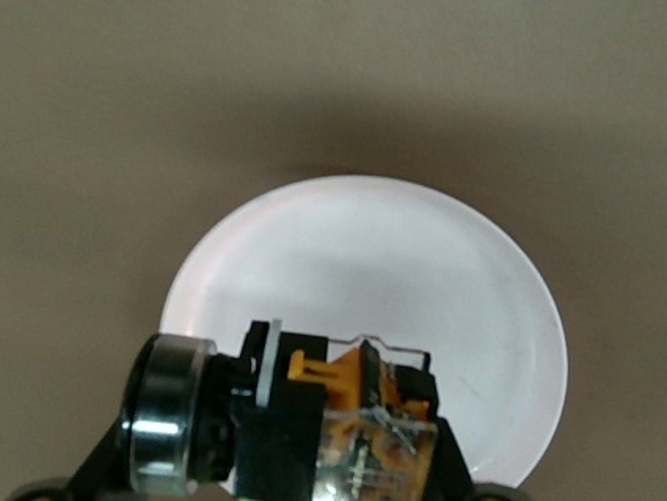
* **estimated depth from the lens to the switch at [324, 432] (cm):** 12.4
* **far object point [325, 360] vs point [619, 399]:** point [619, 399]
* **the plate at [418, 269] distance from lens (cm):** 27.8
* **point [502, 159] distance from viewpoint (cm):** 26.1
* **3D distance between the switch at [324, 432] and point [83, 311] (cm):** 22.1
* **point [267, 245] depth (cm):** 28.1
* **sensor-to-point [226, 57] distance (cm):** 26.0
